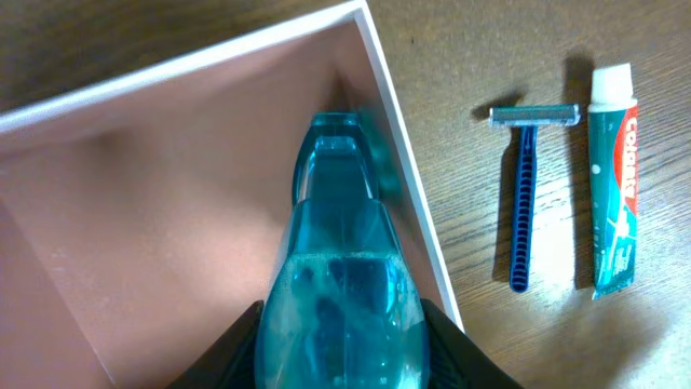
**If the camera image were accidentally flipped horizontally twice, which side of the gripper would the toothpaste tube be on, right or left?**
Right.

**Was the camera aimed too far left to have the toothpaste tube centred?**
Yes.

